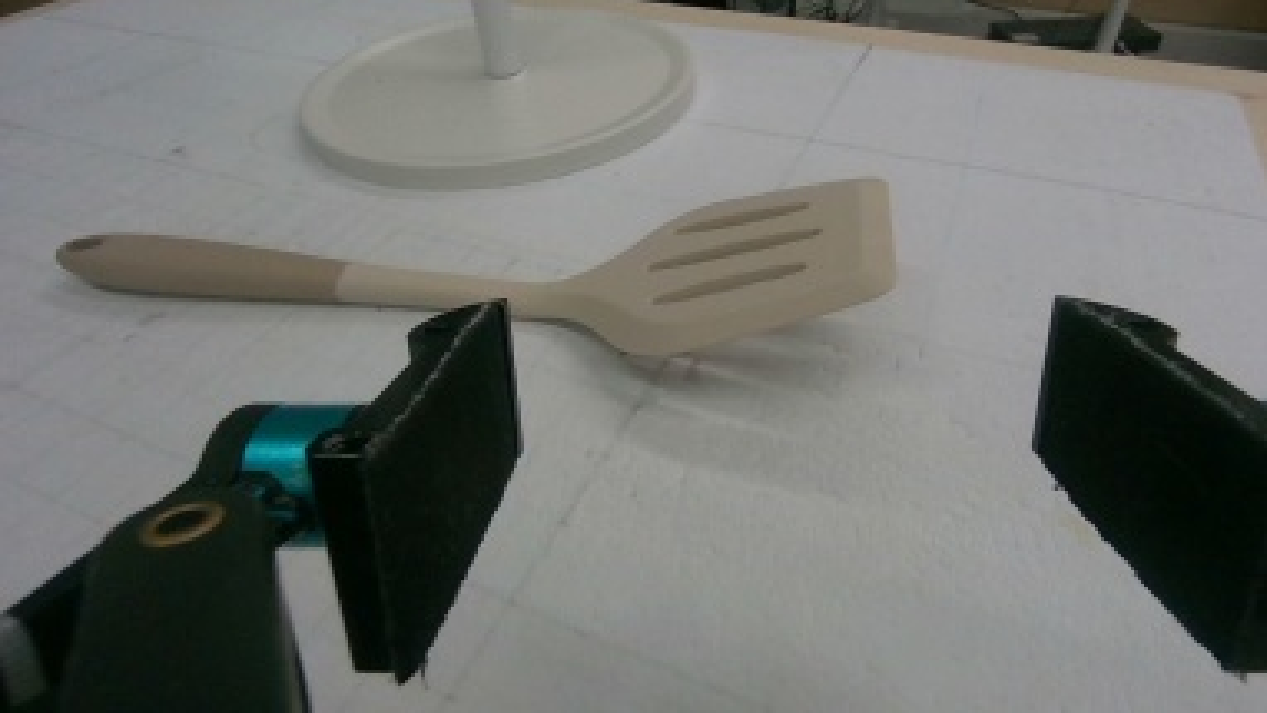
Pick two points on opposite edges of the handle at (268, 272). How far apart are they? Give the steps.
Physical size ≈ 17.6 cm
Endpoints: (57, 257), (530, 291)
Apparent size = √((530 − 57)² + (291 − 257)²) = 474 px
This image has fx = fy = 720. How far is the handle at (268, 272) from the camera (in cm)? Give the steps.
Distance = focal length × physical size / apparent size = 720 × 17.6 / 474 = 26.7 cm
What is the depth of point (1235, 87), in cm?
39.1
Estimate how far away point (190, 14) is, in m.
0.53
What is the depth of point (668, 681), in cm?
15.8
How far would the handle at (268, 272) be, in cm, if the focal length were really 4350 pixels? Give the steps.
Distance = focal length × physical size / apparent size = 4350 × 17.6 / 474 = 161.5 cm
